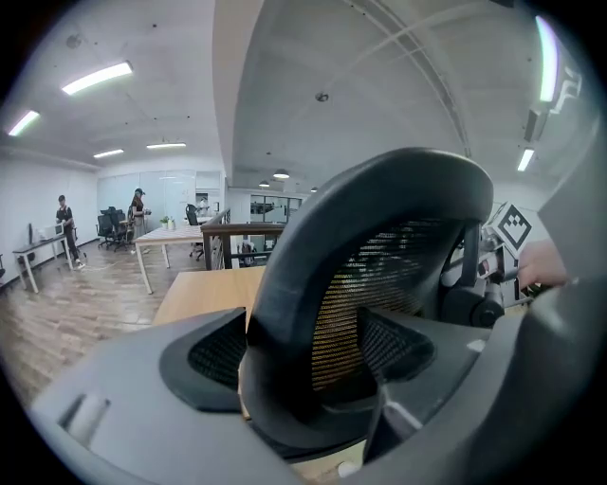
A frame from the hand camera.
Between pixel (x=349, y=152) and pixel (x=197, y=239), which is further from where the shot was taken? Pixel (x=349, y=152).
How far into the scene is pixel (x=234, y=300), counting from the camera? 0.59 m.
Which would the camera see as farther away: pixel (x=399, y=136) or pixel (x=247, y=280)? Pixel (x=399, y=136).
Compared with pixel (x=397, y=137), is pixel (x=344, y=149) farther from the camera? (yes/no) Yes.
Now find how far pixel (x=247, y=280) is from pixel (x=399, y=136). 4.77 m.
